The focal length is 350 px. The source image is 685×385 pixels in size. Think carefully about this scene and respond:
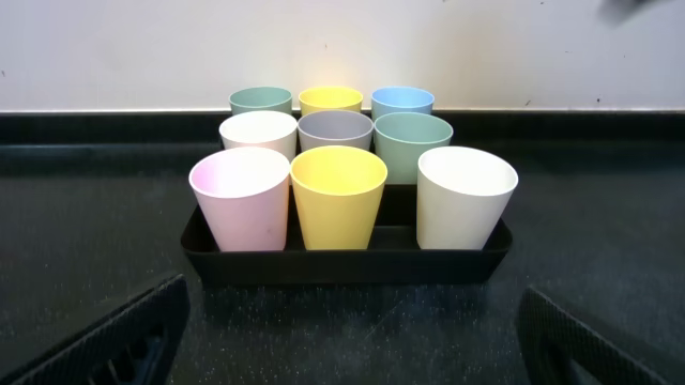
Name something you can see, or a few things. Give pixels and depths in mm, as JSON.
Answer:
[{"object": "pale wall", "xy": [343, 43], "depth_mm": 437}]

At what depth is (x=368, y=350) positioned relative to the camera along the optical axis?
0.772 ft

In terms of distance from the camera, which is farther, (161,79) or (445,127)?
(161,79)

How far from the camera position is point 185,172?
43.6cm

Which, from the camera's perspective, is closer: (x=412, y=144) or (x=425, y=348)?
(x=425, y=348)

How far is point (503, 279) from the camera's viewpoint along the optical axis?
0.954 feet

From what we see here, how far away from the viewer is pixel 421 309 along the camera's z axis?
26.4 centimetres

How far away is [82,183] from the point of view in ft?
1.366

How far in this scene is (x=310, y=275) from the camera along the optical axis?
10.87 inches

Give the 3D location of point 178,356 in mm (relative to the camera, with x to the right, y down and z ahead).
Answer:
(-105, 109, 230)

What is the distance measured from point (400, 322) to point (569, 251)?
186mm

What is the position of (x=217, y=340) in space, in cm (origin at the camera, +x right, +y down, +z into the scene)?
(-8.2, 10.3, 24.1)

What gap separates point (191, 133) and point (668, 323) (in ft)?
1.787

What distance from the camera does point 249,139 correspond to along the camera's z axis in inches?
14.05

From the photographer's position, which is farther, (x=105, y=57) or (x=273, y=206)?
(x=105, y=57)

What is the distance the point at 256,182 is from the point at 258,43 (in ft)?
0.762

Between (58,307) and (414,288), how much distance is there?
279 millimetres

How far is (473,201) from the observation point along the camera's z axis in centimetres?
24.4
